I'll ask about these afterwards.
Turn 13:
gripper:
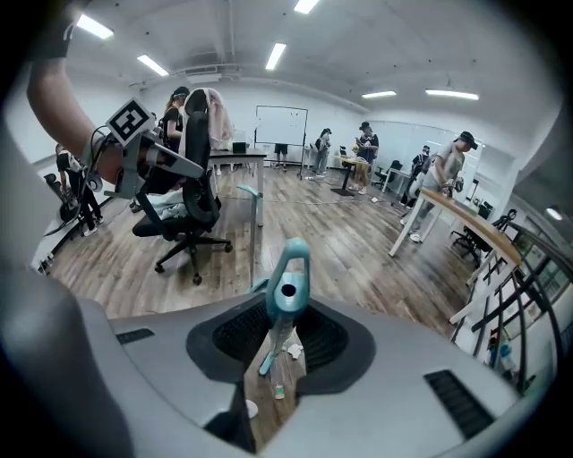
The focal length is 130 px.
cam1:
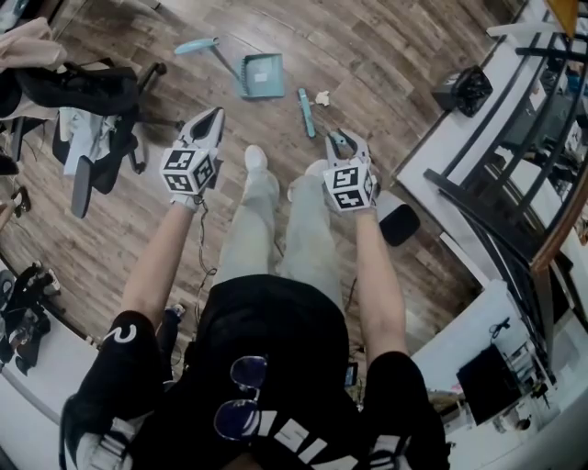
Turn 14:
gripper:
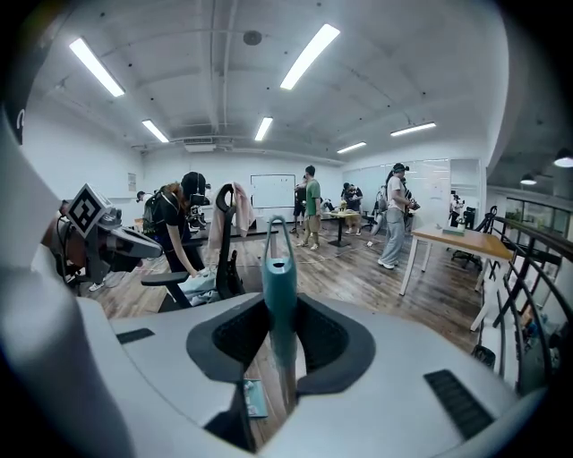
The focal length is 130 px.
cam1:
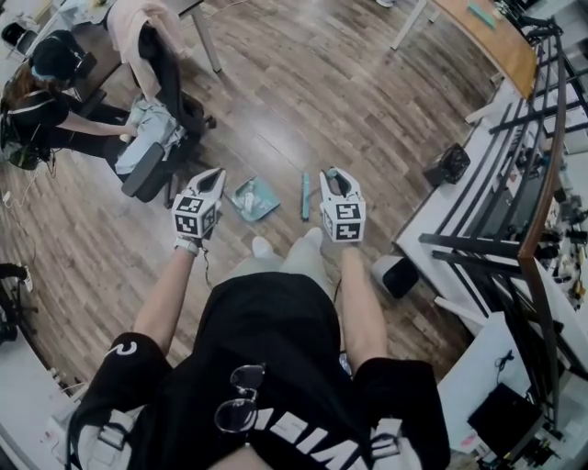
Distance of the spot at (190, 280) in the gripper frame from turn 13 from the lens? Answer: Roughly 86 cm from the viewpoint.
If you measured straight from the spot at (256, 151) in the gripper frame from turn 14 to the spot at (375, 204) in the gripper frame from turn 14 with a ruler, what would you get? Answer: That's roughly 475 cm.
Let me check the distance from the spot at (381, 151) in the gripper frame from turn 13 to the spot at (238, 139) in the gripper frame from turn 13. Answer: Best guess: 517 cm.
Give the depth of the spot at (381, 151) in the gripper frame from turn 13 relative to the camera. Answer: 397 cm from the camera.
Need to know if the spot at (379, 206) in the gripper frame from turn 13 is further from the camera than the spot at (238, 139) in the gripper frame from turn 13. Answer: Yes
